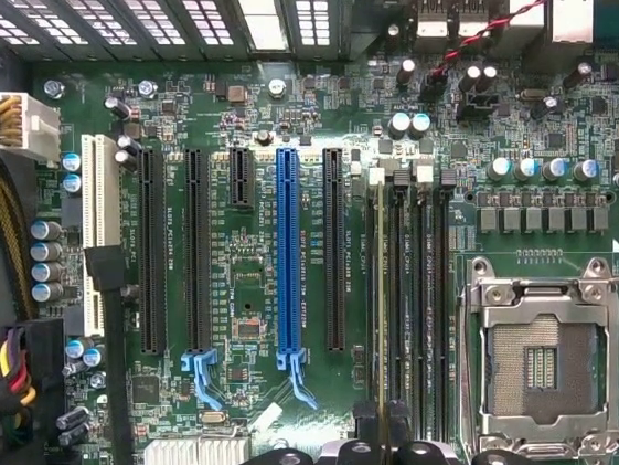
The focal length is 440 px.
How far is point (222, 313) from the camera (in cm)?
19.9
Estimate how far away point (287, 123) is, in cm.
19.9
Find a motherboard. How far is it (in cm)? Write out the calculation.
Position in the image: (342, 238)
Edges: (35, 296), (610, 279)
Apparent size = sqrt((610 - 35)**2 + (296 - 279)**2) = 575 px
Physical size ~ 26.1 cm
Distance from the camera = focal length * physical size / apparent size = 440 * 26.1 / 575 = 20.0 cm
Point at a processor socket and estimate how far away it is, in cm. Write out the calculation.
Position in the image: (547, 400)
Edges: (542, 278), (548, 458)
Apparent size = sqrt((548 - 542)**2 + (458 - 278)**2) = 180 px
Physical size ~ 8.3 cm
Distance from the camera = focal length * physical size / apparent size = 440 * 8.3 / 180 = 20.3 cm
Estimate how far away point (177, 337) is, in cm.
19.9
